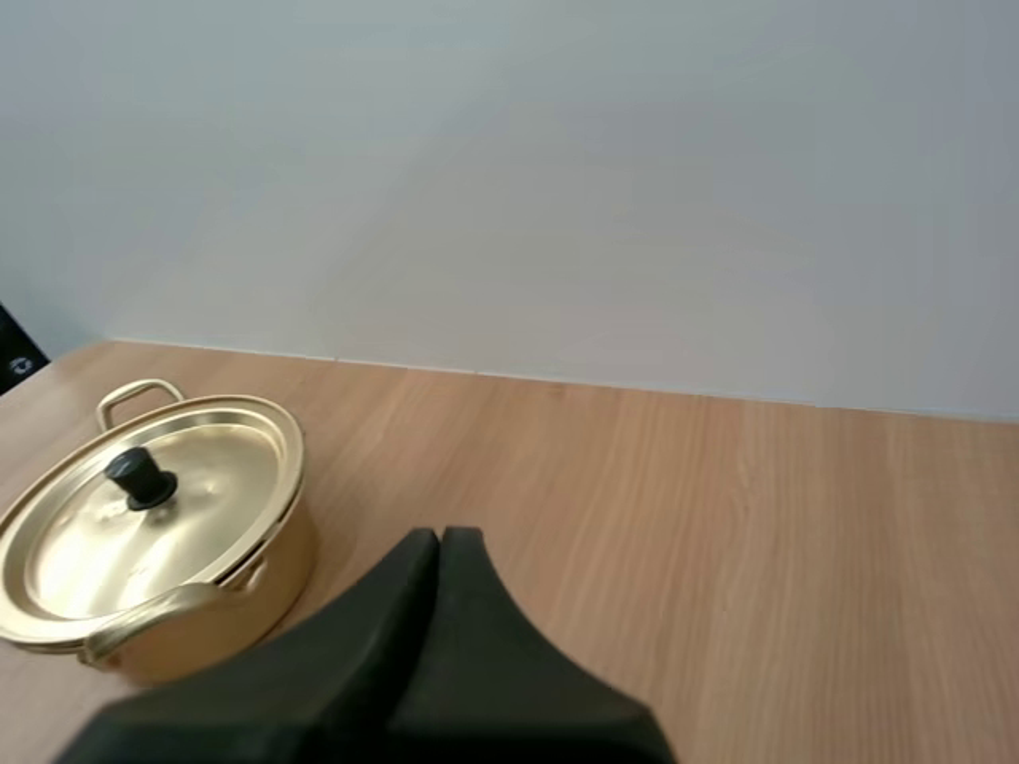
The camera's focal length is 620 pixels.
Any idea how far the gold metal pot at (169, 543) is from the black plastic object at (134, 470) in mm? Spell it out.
forty-three millimetres
